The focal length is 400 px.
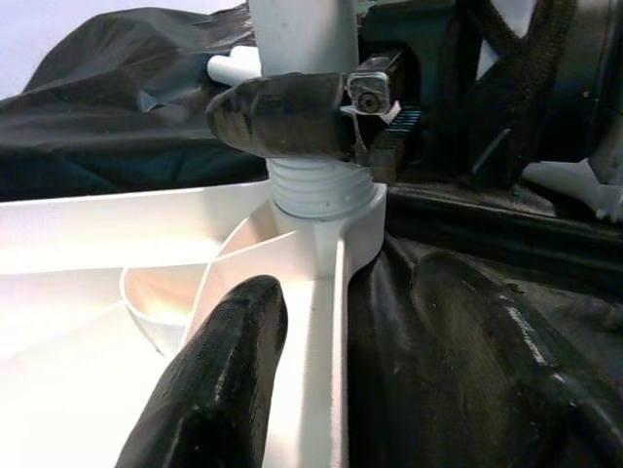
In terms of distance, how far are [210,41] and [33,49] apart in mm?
235

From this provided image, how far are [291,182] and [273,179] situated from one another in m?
0.01

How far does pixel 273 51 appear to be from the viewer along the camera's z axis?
0.14 meters

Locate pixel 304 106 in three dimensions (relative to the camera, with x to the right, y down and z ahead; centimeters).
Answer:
(-0.5, -3.8, 11.9)

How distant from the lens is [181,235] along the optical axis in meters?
0.20

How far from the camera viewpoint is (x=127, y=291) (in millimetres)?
153

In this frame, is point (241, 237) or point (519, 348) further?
point (241, 237)

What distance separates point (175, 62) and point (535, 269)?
0.36 metres

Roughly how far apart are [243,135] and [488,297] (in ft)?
0.32

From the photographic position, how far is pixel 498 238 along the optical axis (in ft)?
0.65

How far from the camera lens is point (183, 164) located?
9.22 inches

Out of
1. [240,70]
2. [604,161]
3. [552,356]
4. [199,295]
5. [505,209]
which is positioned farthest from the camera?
[240,70]

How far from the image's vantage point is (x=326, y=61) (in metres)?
0.14

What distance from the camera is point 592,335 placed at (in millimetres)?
158

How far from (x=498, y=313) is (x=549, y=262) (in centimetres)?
14.0

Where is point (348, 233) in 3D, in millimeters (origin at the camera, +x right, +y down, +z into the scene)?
(12, 0, 167)

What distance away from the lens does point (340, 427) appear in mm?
103

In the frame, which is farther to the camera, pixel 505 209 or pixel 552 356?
pixel 505 209

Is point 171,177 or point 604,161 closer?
point 604,161

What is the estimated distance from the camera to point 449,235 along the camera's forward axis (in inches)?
8.03

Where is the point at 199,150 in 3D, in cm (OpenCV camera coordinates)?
(-7.1, -4.9, 23.2)

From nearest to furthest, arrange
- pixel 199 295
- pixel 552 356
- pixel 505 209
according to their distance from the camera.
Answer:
pixel 552 356
pixel 199 295
pixel 505 209

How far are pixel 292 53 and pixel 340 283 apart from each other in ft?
0.27
